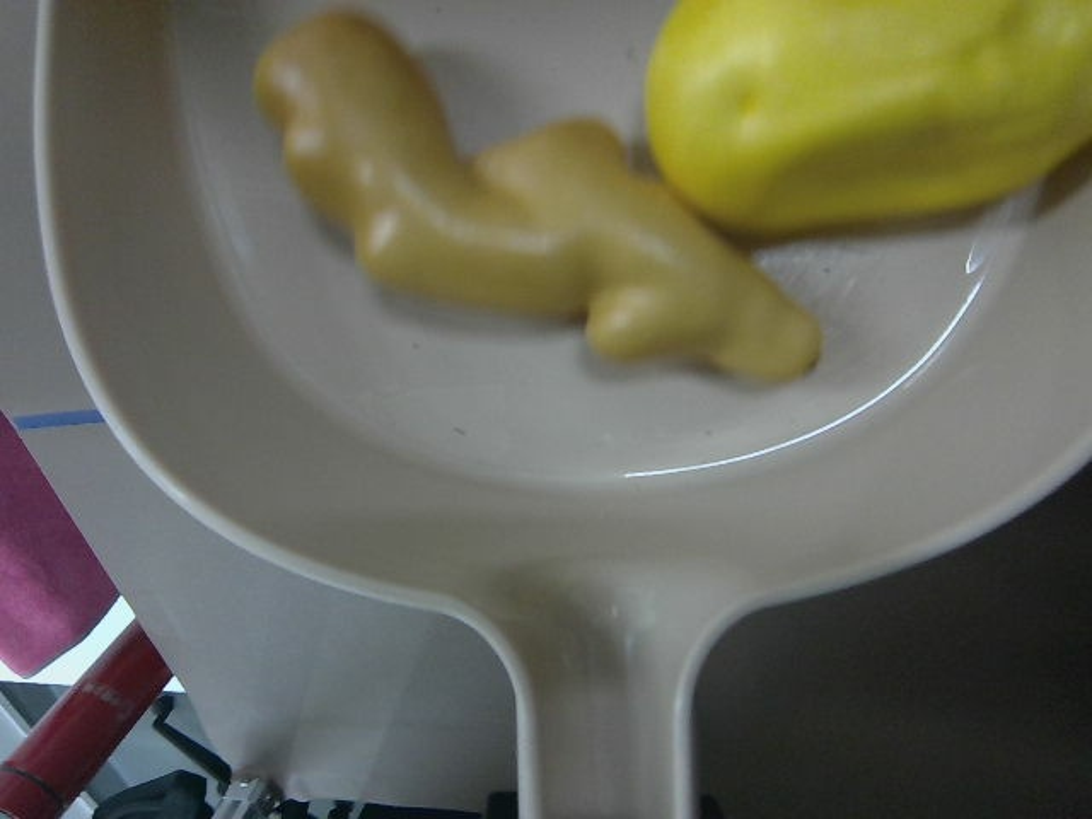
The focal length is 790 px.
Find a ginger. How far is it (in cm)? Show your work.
Position in the image: (543, 226)
Edges: (256, 97), (818, 349)
Apparent span = √((818 − 256)² + (349 − 97)²) = 616 px
Real span ≈ 13.7 cm
Depth = focal length × real span / apparent span = 790 × 13.7 / 616 = 17.6 cm
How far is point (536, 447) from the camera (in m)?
0.193
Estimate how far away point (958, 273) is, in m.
0.178
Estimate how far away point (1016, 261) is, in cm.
17.3
